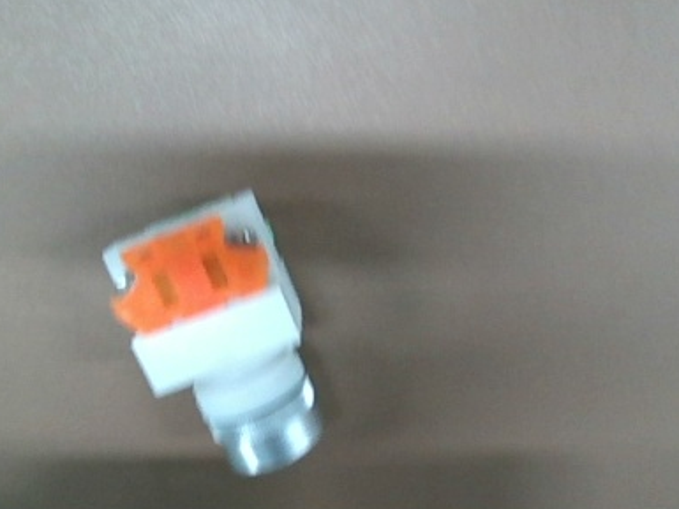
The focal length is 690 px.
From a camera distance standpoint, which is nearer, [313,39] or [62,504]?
[313,39]

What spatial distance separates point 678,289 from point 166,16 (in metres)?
0.150

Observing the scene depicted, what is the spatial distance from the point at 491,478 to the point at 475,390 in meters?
0.029

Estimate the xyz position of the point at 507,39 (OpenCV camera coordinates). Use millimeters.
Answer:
(41, -52, 170)

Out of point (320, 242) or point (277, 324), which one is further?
point (320, 242)

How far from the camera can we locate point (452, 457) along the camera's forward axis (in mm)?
193

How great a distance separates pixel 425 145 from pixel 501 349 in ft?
0.196

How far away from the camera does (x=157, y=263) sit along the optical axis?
0.493 ft

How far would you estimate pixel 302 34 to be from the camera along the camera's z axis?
0.546 feet

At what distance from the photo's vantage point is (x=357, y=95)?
0.559ft

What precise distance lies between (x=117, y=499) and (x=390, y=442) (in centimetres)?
8.0

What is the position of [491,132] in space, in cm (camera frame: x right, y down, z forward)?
(3.8, -3.0, 17.4)

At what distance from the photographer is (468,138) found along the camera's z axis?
17.4 centimetres

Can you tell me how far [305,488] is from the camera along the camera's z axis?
0.193m

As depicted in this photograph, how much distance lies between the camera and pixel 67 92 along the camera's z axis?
16.6 cm

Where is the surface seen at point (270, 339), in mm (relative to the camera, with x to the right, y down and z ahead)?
(-16, 19, 155)

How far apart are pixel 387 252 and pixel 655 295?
0.075m

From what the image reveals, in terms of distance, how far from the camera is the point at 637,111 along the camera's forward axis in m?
0.176

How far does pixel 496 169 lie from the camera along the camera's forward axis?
17.6cm

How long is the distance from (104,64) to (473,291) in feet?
0.355

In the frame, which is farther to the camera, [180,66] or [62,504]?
[62,504]
